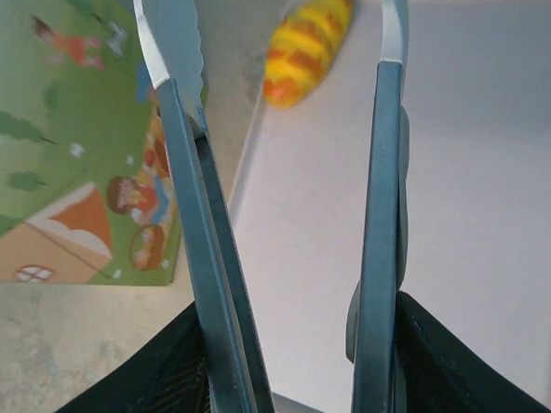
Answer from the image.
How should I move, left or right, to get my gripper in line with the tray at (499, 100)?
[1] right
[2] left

1

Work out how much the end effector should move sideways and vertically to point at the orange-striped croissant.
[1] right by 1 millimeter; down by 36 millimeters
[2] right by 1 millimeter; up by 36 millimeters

2

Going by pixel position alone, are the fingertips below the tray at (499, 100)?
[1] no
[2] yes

2

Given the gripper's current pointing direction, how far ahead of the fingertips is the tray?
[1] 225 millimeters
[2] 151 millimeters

1

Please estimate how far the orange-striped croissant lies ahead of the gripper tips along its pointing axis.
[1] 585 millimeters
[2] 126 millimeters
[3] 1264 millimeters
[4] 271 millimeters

4

